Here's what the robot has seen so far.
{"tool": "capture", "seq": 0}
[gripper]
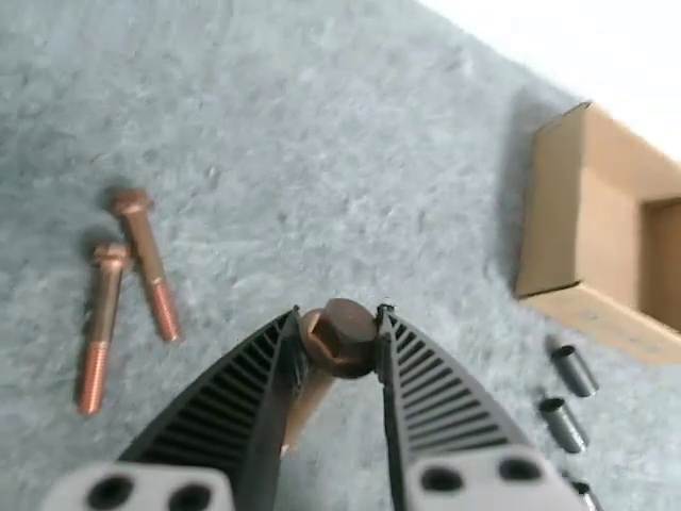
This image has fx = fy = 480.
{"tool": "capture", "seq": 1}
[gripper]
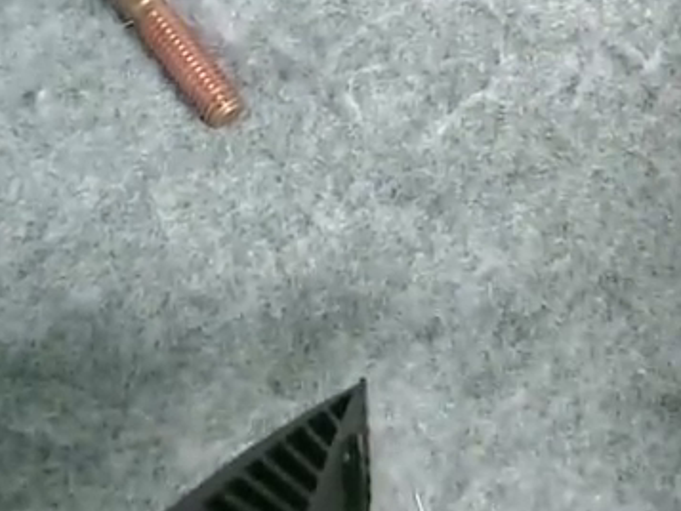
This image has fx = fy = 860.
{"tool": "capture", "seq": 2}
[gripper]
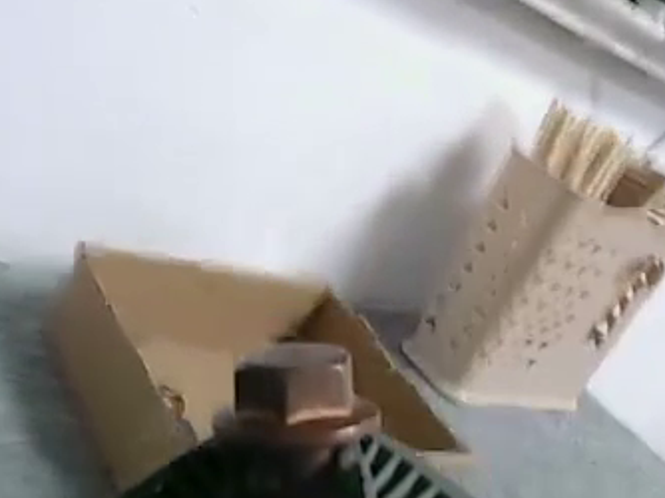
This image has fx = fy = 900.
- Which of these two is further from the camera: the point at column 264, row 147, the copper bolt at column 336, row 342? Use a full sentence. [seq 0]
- Between the point at column 264, row 147 and the copper bolt at column 336, row 342, the greater distance from the camera belongs to the point at column 264, row 147.
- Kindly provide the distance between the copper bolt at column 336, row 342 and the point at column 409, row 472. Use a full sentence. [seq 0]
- Between the copper bolt at column 336, row 342 and the point at column 409, row 472, the distance is 48 millimeters.
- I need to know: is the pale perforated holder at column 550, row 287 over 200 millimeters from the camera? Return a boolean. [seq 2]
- true
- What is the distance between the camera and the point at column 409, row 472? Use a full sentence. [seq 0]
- The point at column 409, row 472 lies at roughly 69 millimeters from the camera.
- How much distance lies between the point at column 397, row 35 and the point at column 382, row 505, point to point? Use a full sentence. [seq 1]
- A string stretched from the point at column 397, row 35 to the point at column 382, row 505 would measure 109 millimeters.
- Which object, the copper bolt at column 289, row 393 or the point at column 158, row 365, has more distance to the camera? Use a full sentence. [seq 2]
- Comparing how far the copper bolt at column 289, row 393 and the point at column 158, row 365 are from the camera, the farther is the point at column 158, row 365.
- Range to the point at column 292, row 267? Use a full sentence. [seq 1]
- Relative to the camera, the point at column 292, row 267 sits at a depth of 191 millimeters.
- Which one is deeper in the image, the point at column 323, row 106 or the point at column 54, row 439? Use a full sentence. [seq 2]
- Of the point at column 54, row 439 and the point at column 323, row 106, the more remote from the camera is the point at column 323, row 106.
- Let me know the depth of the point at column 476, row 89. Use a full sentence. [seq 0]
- The point at column 476, row 89 has a depth from the camera of 385 millimeters.
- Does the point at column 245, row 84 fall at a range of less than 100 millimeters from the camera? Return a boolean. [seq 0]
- false
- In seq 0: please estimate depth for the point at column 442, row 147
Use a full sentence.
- The distance from the camera to the point at column 442, row 147 is 352 millimeters.
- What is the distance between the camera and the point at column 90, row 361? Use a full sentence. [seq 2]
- The estimated depth of the point at column 90, row 361 from the camera is 394 millimeters.
